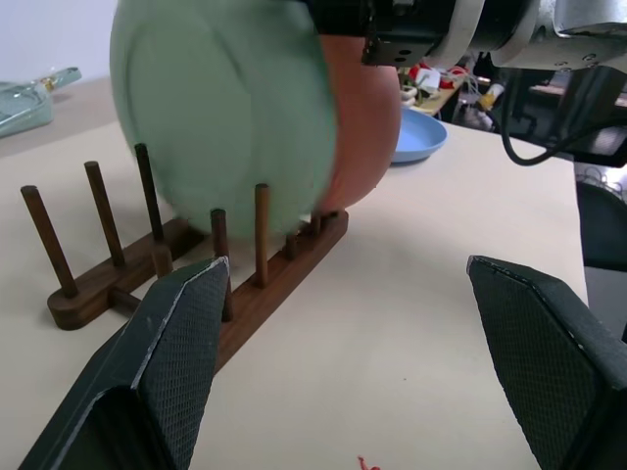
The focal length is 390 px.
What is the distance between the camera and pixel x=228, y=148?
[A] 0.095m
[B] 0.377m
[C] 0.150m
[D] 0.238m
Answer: D
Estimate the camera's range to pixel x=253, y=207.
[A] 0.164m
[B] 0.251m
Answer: B
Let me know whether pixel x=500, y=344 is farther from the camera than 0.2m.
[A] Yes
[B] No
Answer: B
